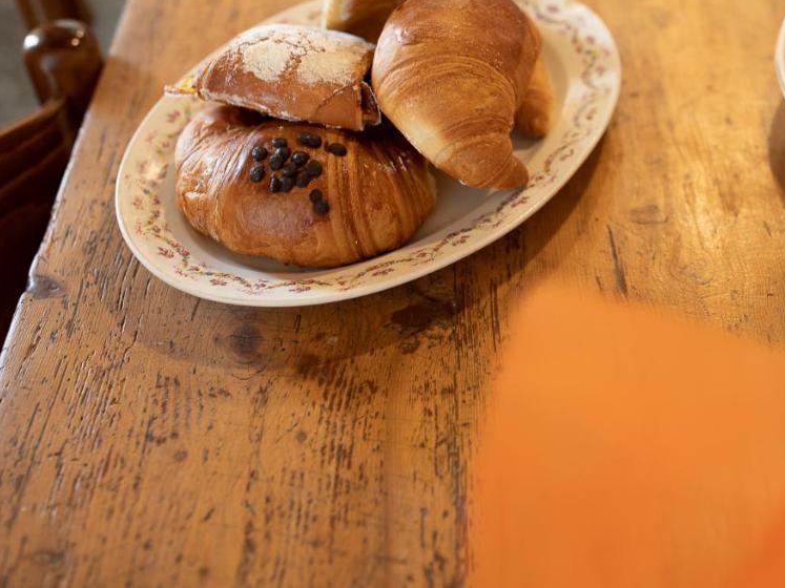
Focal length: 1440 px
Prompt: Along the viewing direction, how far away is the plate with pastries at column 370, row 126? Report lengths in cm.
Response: Approximately 83.4 centimetres.

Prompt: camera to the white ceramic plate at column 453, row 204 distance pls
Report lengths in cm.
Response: Close to 86.5 centimetres.

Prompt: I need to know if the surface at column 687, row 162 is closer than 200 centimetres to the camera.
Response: yes

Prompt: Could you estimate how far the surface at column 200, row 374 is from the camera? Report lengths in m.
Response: The camera is 0.800 metres from the surface at column 200, row 374.

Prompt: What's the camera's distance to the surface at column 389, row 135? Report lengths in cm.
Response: 84.3 centimetres or so.

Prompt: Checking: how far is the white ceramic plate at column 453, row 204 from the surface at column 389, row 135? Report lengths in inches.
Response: Looks like 2.3 inches.

